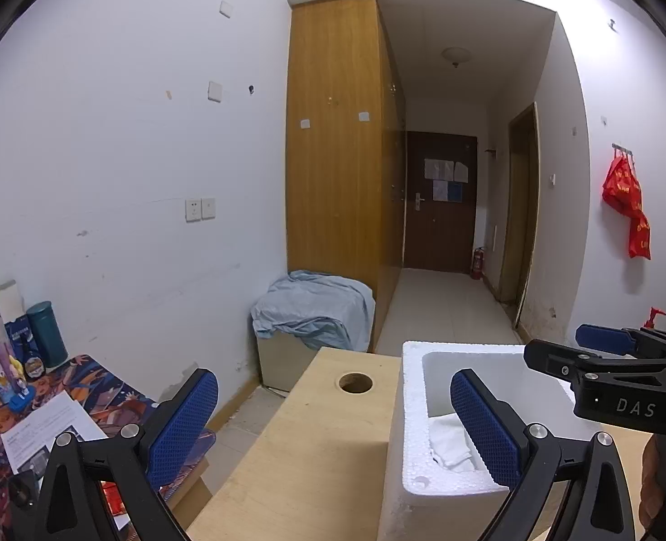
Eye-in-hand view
The wooden table @ (313, 454) vs point (543, 421): is the first one farther from the camera?
Answer:
yes
How far away does point (314, 201) sit from the point where this was shot in metres?
Answer:
~1.66 m
Let me know the depth of point (463, 312). (in metres)
Answer:
~2.56 m
What's the 3D distance point (395, 335) to the wooden table @ (313, 454) in metres?
Answer:
~1.93 m
is the box @ (413, 427) nearer to camera compared to point (483, 210)
Answer:
yes
the depth at point (366, 439) in metres?
Answer:
~0.33 m
From the camera, how far is point (244, 243) in metres?
Answer:
~1.33 m
At what distance from the camera does point (395, 335) appear in metres?
Answer:
~2.14 m
